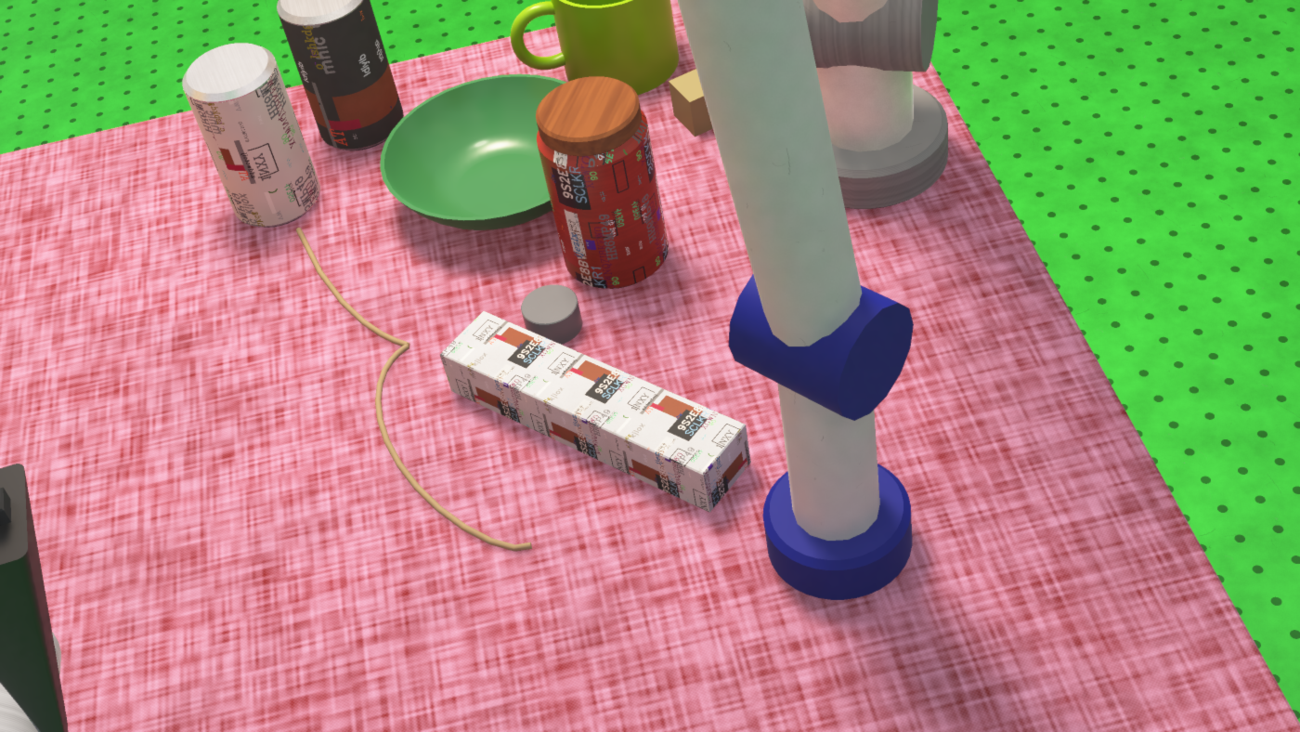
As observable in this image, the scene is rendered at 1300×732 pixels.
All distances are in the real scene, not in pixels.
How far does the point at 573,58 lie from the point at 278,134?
0.234m

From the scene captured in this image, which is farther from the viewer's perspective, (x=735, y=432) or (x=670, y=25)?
(x=670, y=25)

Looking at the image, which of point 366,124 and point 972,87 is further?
point 972,87

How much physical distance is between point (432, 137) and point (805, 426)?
496mm

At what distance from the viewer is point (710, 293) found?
112.0cm

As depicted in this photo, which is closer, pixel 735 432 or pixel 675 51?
pixel 735 432

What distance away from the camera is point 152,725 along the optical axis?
36.98 inches

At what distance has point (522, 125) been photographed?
4.115 feet

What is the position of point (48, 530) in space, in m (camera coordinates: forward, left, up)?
(1.053, 0.376, -0.103)

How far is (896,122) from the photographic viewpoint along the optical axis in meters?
1.135

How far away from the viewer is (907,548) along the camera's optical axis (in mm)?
935

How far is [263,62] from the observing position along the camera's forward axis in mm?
1164

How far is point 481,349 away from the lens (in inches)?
41.77

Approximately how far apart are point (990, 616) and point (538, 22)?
209.0cm

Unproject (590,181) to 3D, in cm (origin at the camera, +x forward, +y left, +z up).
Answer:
(106.2, 3.8, 11.6)

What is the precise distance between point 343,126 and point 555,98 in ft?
0.832

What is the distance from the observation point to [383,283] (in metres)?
1.172
